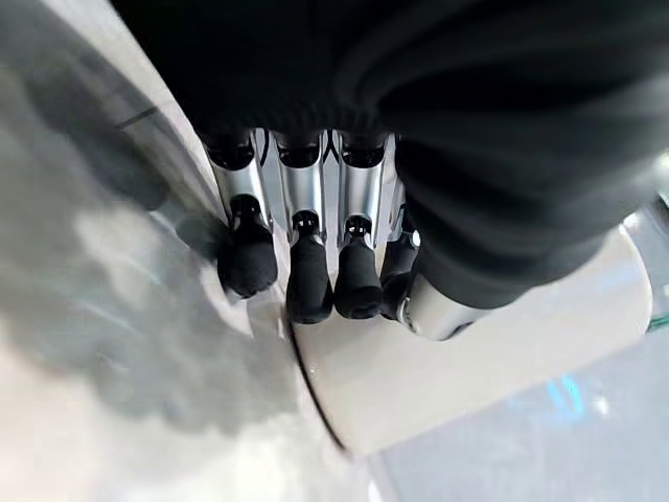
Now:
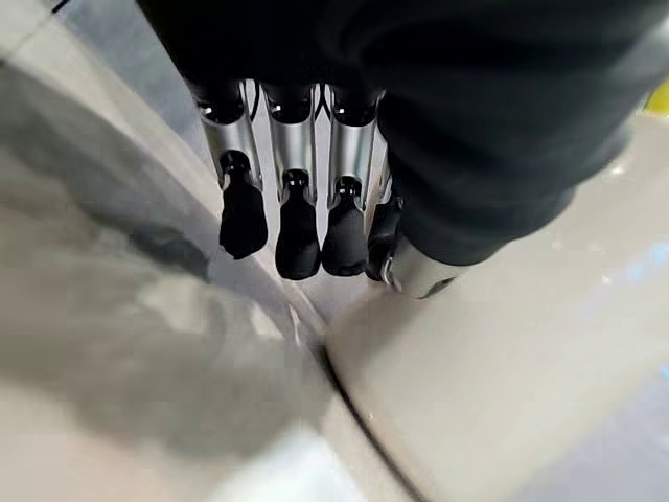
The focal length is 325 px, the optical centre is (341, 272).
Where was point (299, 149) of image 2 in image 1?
moved
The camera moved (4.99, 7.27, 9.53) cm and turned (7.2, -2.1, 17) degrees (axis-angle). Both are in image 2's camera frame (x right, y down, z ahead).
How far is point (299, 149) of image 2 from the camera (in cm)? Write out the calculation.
In image 1: it moved, so can't triangulate
Estimated depth ≈ 12.9 cm
